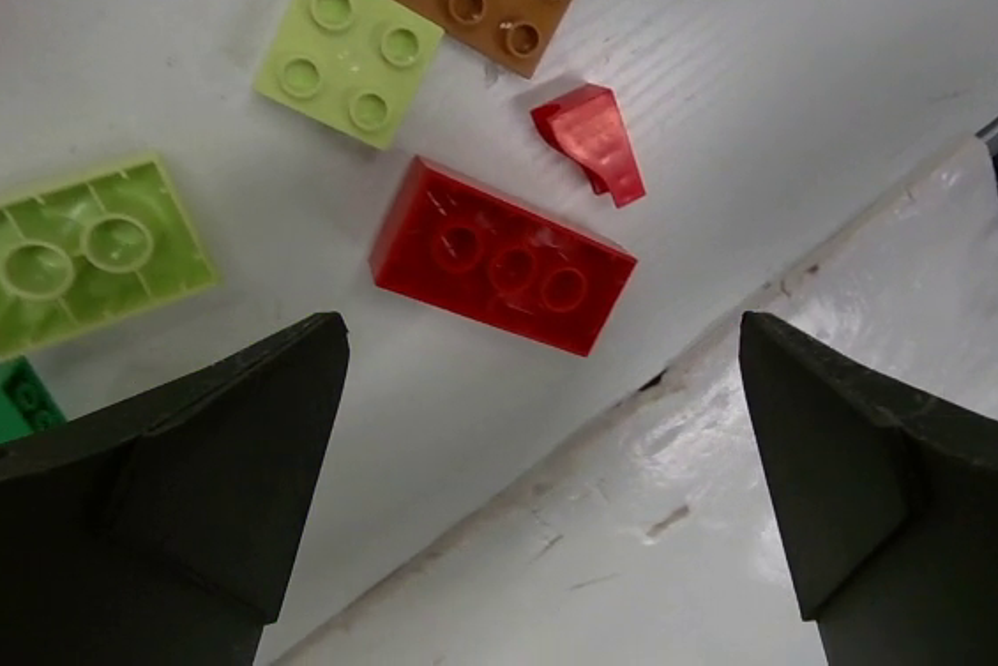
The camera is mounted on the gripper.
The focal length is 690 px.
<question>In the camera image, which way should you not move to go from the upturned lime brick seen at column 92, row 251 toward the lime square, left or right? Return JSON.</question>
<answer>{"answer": "left"}</answer>
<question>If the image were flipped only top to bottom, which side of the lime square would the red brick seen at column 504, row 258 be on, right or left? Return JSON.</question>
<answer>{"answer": "right"}</answer>
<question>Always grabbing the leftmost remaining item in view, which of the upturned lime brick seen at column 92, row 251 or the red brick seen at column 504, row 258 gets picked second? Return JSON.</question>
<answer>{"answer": "the red brick"}</answer>
